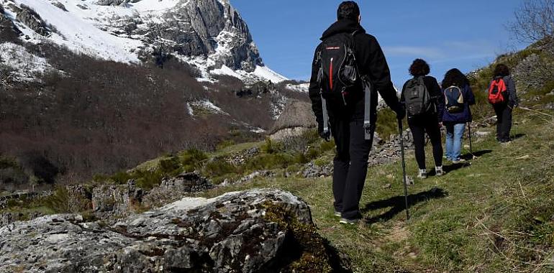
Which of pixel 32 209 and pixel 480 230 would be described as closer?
pixel 480 230

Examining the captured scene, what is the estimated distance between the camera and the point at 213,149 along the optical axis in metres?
29.2

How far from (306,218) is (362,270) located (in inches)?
26.1

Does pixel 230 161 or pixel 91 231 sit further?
pixel 230 161

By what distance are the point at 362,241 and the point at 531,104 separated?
1418 cm

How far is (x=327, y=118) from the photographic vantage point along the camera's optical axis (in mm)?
4703

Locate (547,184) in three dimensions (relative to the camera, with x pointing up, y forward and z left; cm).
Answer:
(-38, 333, -209)

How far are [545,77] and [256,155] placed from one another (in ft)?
42.5

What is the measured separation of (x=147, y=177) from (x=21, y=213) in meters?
4.46

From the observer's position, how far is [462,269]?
343 centimetres

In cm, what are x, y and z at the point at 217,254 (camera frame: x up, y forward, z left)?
(-72, 262, 36)

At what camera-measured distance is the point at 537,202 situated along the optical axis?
3.15m

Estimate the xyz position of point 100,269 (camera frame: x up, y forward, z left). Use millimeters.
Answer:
(-734, 2379, 977)

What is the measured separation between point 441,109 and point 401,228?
4274 millimetres

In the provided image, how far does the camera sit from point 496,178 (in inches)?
247

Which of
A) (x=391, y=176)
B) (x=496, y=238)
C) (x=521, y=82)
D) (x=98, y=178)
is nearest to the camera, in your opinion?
(x=496, y=238)

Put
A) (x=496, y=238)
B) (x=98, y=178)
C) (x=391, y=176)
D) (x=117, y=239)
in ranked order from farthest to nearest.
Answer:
1. (x=98, y=178)
2. (x=391, y=176)
3. (x=496, y=238)
4. (x=117, y=239)

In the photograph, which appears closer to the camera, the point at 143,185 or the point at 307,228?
the point at 307,228

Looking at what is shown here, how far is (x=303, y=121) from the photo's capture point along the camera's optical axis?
897 inches

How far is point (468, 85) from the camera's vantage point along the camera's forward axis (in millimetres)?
8211

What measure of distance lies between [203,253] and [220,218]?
1.35ft

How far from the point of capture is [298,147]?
1967cm

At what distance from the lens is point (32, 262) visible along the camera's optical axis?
95.2 inches
